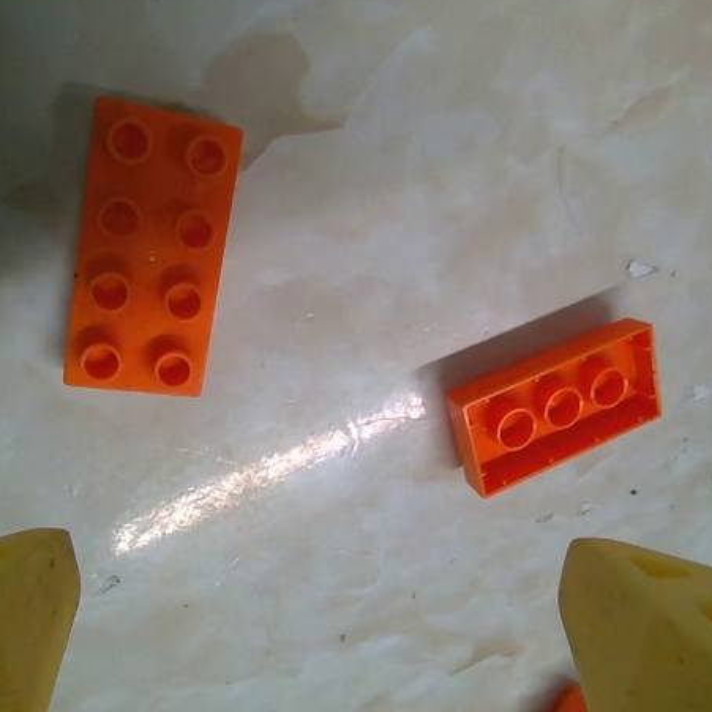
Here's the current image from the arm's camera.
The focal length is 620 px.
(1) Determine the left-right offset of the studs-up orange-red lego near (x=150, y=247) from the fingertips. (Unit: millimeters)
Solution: left 38
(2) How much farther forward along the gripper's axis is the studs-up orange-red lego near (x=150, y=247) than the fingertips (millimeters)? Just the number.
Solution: 63
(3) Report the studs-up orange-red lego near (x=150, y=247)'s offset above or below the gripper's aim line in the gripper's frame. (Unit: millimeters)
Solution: up 30
